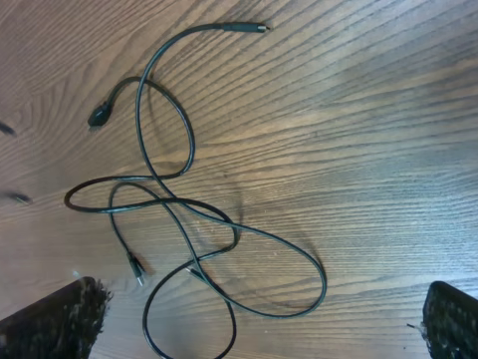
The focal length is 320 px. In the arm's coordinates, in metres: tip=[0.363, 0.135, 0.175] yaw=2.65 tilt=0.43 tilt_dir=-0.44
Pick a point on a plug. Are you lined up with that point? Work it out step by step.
Plug: pixel (100, 115)
Spot straight below the gripper: (370, 127)
Error right in the picture ≈ -0.295 m
Error up in the picture ≈ -0.022 m (measured in the arm's xy plane; from this camera angle, the point appears above the landing spot)
Picture right, in the arm's axes = (cos(yaw), sin(yaw)) = (cos(2.65), sin(2.65)) = (-0.882, 0.472)
Picture up, in the arm's axes = (-sin(yaw), cos(yaw)) = (-0.472, -0.882)
Move = error right × picture right + error up × picture up = -0.295 × (-0.882, 0.472) + (-0.022) × (-0.472, -0.882) = (0.271, -0.120) m
Target = tip + move = (0.363, 0.135) + (0.271, -0.120) = (0.634, 0.015) m
Length of the move = √(0.271² + (-0.120)²) = 0.296 m
Lined up (within 0.02 m)? 0.296 ≥ 0.02, so no
